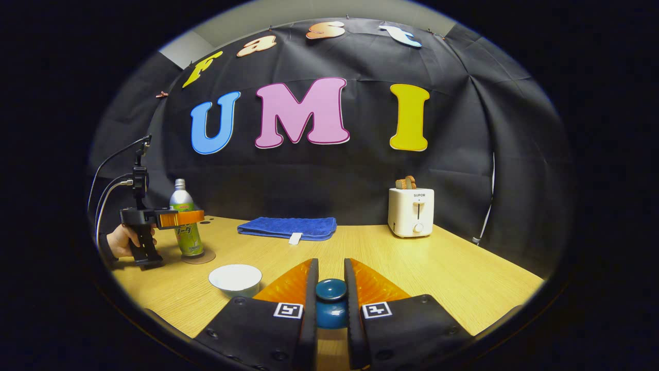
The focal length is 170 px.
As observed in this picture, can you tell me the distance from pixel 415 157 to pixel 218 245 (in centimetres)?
79.5

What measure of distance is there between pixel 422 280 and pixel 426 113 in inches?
25.35

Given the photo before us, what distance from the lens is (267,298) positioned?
7.3cm

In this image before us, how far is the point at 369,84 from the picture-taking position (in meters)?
0.518

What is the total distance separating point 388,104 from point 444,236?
0.582 metres

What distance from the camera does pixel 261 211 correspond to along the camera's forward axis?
0.722m

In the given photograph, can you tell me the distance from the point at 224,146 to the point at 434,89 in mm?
992

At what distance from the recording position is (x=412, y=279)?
0.787ft

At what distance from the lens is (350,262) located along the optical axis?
127 mm

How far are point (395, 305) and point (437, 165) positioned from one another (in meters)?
0.670

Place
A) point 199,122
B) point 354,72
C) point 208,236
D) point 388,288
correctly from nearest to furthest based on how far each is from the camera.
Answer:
point 388,288 → point 208,236 → point 354,72 → point 199,122

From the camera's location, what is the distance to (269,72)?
54.2 cm

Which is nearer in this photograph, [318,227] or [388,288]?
[388,288]

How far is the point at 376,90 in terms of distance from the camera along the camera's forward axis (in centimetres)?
52.2

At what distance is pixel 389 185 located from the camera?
0.641 m

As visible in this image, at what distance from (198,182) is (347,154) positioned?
0.788 metres

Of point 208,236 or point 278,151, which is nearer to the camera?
point 208,236

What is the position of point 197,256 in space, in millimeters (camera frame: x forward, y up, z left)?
(291, -196, 346)

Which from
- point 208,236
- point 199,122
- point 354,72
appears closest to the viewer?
point 208,236

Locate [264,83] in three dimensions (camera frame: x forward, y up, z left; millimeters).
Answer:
(558, 550, 299)

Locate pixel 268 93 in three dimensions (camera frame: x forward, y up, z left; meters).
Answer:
(0.566, 0.482, 0.271)

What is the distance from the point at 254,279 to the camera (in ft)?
0.632

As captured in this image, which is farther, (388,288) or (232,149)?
(232,149)
